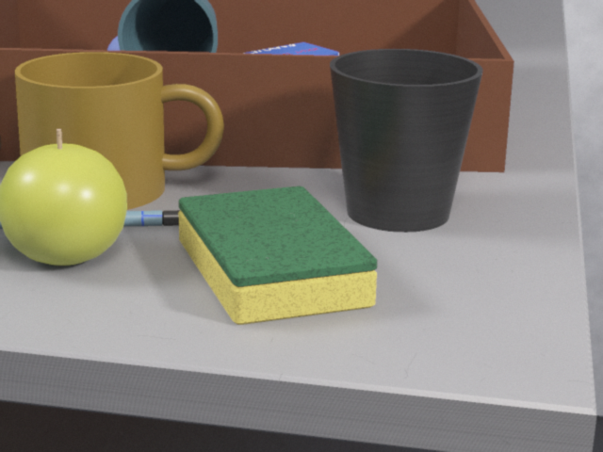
Camera distance of the cup @ column 169, row 26 in millimetres? Format: JSON

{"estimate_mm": 927}

Estimate the distance between the camera and the mug @ column 110, row 115. Give it in millimetres. Format: JSON

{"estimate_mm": 695}

Would you say the sponge @ column 276, row 254 lies more than 1100 mm from where the camera is? Format: JSON

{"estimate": false}

Is the surface at column 269, row 104 out past 1800 mm from the camera? Format: JSON

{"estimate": false}

